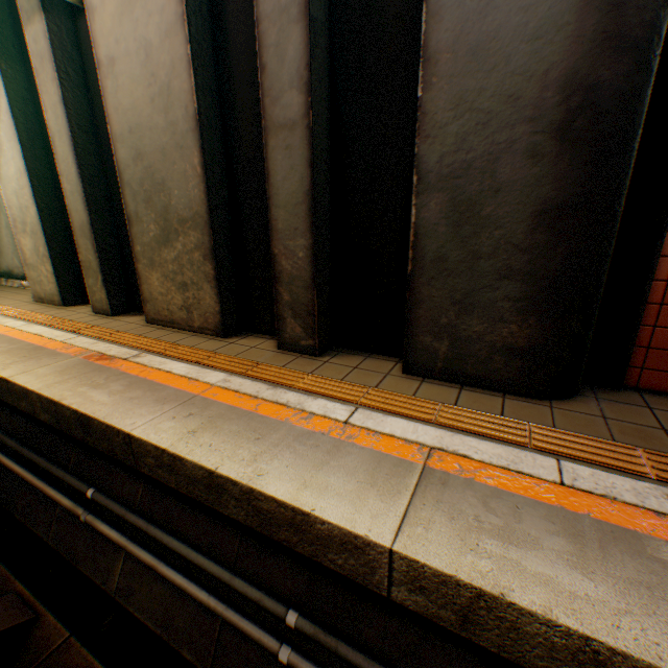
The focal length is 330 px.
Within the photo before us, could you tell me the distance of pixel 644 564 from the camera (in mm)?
1468

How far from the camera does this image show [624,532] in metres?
1.62

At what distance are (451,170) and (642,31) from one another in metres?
1.24

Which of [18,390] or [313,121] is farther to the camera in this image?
[18,390]

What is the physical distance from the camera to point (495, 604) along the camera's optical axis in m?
1.38

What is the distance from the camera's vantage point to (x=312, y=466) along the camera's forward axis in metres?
2.09

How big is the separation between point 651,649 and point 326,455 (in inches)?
61.9

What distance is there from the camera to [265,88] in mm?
3146

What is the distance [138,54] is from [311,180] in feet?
8.73

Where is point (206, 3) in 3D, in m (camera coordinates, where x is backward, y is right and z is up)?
(-3.50, -1.34, 3.46)

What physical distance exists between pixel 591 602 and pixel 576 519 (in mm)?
444

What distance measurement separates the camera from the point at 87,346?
418 centimetres

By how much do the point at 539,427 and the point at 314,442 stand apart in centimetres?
161

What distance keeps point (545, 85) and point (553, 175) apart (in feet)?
1.90

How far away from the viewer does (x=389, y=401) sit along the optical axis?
2.79 m

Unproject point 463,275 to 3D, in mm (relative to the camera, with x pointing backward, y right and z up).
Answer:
(-2797, 1088, 494)

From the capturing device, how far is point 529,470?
6.60 ft

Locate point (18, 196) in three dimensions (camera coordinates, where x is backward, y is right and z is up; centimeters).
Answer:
(-586, -554, 241)

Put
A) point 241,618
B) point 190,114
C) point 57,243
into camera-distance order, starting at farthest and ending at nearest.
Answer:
1. point 57,243
2. point 190,114
3. point 241,618

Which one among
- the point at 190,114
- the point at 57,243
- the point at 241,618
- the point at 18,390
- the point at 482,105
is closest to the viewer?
the point at 241,618

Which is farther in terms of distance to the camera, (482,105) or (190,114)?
(190,114)

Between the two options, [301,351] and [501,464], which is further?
[301,351]

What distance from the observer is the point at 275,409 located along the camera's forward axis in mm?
2725
